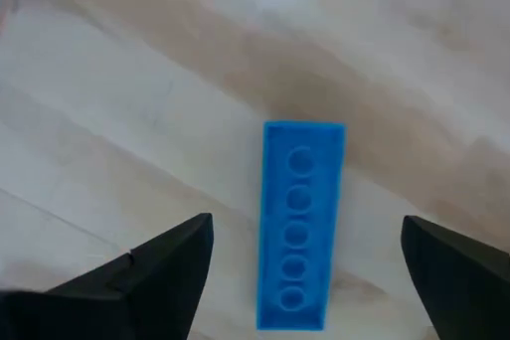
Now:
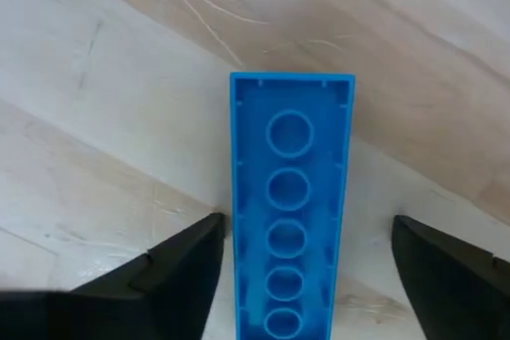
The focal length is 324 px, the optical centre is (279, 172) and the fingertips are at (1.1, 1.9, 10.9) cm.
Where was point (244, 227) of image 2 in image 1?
[267, 226]
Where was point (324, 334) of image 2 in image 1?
[322, 308]
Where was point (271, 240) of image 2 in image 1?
[286, 235]
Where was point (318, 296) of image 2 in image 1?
[317, 279]
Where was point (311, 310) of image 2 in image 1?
[312, 289]
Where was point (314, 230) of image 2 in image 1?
[315, 229]
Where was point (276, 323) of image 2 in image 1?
[286, 299]
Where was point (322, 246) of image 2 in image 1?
[321, 241]
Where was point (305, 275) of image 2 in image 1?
[309, 262]
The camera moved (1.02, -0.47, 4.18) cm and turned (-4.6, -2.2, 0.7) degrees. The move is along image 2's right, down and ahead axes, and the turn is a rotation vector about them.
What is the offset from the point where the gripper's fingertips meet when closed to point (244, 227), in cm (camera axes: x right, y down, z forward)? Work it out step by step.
Match in image 1: (267, 226)
Lens distortion: small
Corrected for the turn = (267, 226) rotated by (4.6, 2.2, -0.7) degrees = (280, 200)
Parallax in x = 280 - 244 = 36 px
Pixels from centre = 280 - 279 = 1 px
Depth = (focal length × move right - pixels from centre × move ahead) / parallax = (324 × 1.02 - 1 × 4.18) / 36 = (330.48 - 4.18) / 36 = 326.3 / 36 = 9.1 cm
Right of the camera = (x - centre x) × depth / focal length = (244 - 279) × 9.1 / 324 = -1.0 cm
Down from the camera = (y - centre y) × depth / focal length = (227 - 172) × 9.1 / 324 = 1.5 cm
From the fingertips = (right, down, depth) - fingertips = (-1.0, 1.5, 9.1) - (1.1, 1.9, 10.9) = (-2.1, -0.4, -1.8) cm
If I closed now, would that point be between the fingertips? maybe
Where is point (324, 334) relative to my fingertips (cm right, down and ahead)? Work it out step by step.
Match in image 1: (322, 308)
Lens distortion: small
Corrected for the turn = (322, 308) rotated by (4.6, 2.2, -0.7) degrees = (335, 278)
Parallax in y = 278 - 334 = -56 px
Pixels from centre = 278 - 172 = 106 px
Depth = (focal length × move down - pixels from centre × move ahead) / parallax = (324 × (-0.47) - 106 × 4.18) / (-56) = (-152.28 - 443.08) / (-56) = -595.36 / (-56) = 10.6 cm
Right of the camera = (x - centre x) × depth / focal length = (324 - 279) × 10.6 / 324 = 1.5 cm
Down from the camera = (y - centre y) × depth / focal length = (334 - 172) × 10.6 / 324 = 5.3 cm
From the fingertips = (right, down, depth) - fingertips = (1.5, 5.3, 10.6) - (1.1, 1.9, 10.9) = (0.4, 3.4, -0.3) cm
If I closed now, would that point be between the fingertips? no
